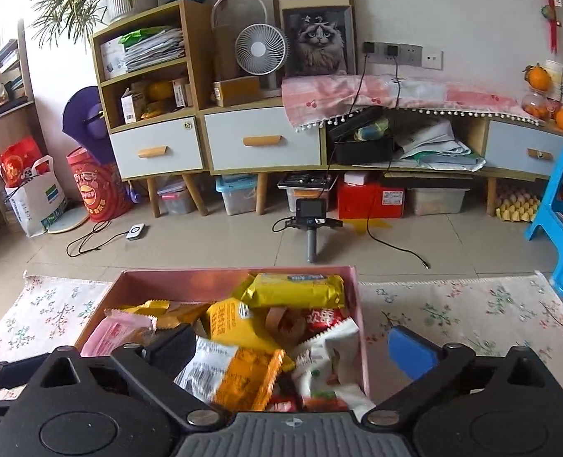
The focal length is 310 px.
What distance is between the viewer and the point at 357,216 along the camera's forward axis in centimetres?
102.5

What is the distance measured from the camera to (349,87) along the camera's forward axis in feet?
2.789

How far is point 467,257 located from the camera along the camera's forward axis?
2.658 feet

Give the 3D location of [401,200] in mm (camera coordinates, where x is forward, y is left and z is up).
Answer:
(983, -404, 98)

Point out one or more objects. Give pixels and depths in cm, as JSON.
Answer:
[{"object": "pale floral cloth", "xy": [480, 317], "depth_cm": 25.4}, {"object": "long yellow packet", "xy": [294, 290], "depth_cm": 23.4}, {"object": "small white fan", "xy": [258, 50], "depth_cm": 89.5}, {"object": "tiled floor", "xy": [219, 243], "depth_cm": 100.7}]

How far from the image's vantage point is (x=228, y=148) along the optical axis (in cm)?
96.9

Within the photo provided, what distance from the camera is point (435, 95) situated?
80.5cm

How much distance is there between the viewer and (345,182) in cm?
100.0

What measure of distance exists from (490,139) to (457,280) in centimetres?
77.2

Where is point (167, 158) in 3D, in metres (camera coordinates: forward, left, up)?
(1.009, 0.399, 0.248)

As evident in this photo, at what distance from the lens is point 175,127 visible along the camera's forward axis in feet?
3.097

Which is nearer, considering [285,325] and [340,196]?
[285,325]

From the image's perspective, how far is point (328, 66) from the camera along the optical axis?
1011 millimetres

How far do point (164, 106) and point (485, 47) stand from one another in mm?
1255

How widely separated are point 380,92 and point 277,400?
2.938 ft

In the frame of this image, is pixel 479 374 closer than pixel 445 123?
Yes

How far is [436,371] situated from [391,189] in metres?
0.966

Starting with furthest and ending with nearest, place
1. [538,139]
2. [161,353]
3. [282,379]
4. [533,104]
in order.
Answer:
[533,104] > [538,139] > [282,379] > [161,353]
